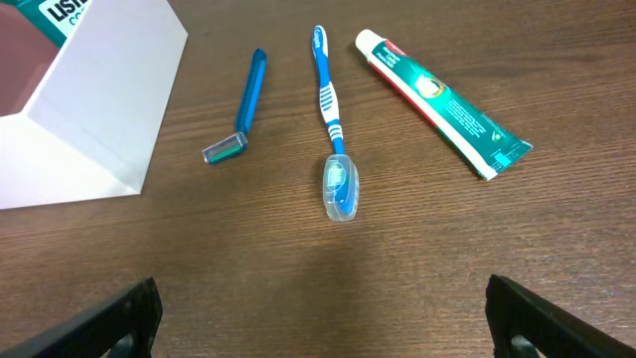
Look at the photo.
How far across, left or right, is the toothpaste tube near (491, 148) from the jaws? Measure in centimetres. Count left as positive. -10.4
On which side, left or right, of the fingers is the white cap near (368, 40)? right
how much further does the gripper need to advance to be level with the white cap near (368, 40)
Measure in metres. 0.193
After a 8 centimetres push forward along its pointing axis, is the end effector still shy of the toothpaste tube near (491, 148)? Yes.
